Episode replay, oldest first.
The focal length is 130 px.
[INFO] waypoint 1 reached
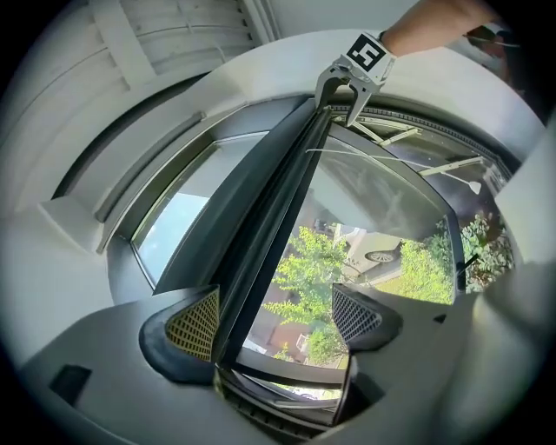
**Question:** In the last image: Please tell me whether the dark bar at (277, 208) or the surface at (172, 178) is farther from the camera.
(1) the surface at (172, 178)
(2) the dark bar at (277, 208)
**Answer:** (1) the surface at (172, 178)

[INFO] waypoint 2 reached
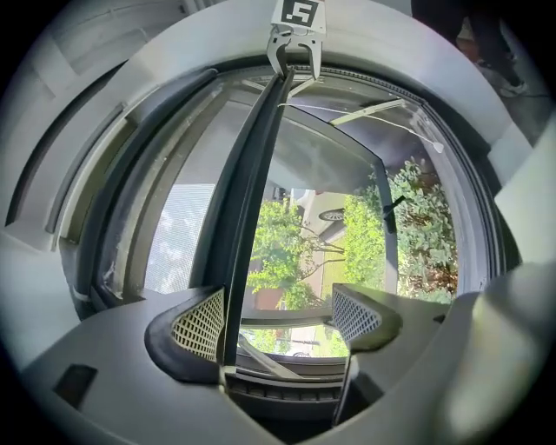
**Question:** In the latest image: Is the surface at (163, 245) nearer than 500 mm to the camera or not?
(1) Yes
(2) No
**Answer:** (1) Yes

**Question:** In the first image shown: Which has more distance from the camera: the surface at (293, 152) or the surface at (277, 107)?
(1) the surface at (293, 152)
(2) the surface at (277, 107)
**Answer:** (2) the surface at (277, 107)

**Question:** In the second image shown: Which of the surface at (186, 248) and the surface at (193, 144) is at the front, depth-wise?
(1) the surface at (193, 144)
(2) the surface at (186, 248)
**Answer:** (2) the surface at (186, 248)

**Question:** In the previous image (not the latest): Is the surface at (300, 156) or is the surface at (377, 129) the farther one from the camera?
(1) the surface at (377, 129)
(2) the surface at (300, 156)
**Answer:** (1) the surface at (377, 129)

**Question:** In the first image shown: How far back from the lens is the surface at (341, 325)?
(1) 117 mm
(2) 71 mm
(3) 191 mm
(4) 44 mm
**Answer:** (2) 71 mm

